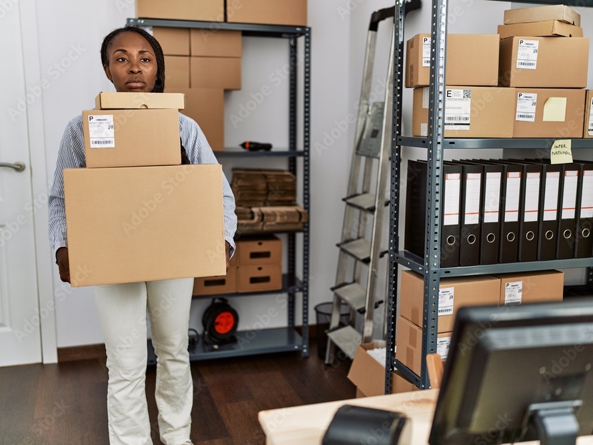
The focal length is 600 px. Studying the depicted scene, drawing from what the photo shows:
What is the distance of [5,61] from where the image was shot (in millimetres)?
3153

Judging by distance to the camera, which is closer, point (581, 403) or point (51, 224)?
point (581, 403)

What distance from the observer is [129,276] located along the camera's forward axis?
1778mm

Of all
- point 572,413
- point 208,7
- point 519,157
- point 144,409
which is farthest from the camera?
point 208,7

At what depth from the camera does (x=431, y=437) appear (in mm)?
937

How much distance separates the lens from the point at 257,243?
3381 mm

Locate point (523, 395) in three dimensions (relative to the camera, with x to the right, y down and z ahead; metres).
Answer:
(0.35, 0.26, 0.92)

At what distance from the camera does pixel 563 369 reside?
3.00ft

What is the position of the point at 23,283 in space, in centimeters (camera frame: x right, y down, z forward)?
(-151, 33, 334)

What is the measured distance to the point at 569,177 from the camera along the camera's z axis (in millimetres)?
2155

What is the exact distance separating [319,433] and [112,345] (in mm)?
1075

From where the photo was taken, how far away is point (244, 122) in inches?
140

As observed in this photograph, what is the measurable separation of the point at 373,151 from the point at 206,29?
42.7 inches

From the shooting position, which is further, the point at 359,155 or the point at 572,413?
the point at 359,155

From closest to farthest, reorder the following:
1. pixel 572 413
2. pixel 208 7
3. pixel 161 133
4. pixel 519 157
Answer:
pixel 572 413
pixel 161 133
pixel 519 157
pixel 208 7

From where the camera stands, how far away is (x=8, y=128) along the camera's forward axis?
321cm

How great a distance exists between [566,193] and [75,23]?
2576mm

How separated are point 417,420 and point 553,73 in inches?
55.0

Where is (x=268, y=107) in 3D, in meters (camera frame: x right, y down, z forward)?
(-0.17, -0.68, 3.59)

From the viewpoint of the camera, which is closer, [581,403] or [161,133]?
[581,403]

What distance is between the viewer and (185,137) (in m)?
2.10

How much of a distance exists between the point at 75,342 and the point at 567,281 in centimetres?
262

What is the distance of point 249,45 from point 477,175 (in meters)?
1.91
